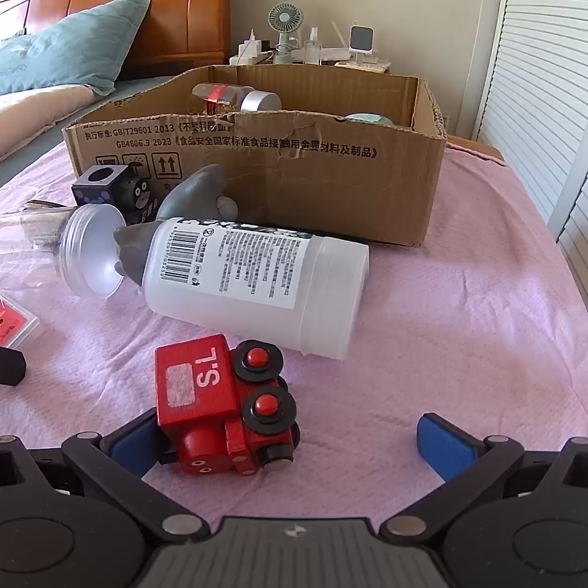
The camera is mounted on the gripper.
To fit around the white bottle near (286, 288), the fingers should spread 4.0 cm.
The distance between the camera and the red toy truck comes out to 12.4 cm.
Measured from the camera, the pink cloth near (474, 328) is 18.8 cm away.
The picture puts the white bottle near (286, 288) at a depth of 12.9 cm.
